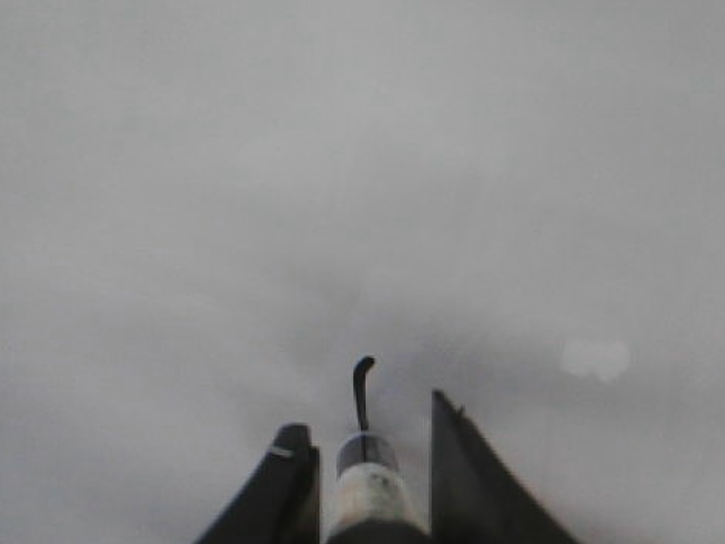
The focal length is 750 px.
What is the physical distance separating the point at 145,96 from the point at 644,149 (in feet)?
0.39

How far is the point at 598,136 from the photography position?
0.15 meters

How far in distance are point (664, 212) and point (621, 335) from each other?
3.1 centimetres

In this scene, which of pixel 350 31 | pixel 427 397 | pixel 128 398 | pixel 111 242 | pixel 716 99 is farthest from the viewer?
pixel 128 398

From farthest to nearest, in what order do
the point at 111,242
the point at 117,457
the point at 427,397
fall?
the point at 117,457
the point at 111,242
the point at 427,397

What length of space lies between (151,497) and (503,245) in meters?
0.18

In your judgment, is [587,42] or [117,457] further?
[117,457]

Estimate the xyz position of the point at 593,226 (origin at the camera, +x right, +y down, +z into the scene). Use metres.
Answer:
(0.048, -0.009, 0.156)

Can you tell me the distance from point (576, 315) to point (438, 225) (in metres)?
0.04

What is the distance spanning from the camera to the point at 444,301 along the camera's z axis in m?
0.18

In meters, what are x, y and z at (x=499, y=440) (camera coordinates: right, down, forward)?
(0.035, 0.043, 0.195)

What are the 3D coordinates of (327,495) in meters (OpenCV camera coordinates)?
(-0.004, 0.026, 0.089)

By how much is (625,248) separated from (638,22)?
4.5 centimetres

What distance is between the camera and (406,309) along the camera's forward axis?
18.7 centimetres

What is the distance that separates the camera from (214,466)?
0.25 meters

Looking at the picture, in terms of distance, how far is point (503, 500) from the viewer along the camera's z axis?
0.09 m

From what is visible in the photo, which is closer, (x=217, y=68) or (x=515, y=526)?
(x=515, y=526)

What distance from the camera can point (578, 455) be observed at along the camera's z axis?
187 mm

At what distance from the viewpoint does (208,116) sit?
18.4cm

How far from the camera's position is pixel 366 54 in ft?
0.52

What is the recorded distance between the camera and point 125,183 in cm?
20.6

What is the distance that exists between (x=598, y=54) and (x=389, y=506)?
93 mm

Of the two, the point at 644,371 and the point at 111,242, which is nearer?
the point at 644,371
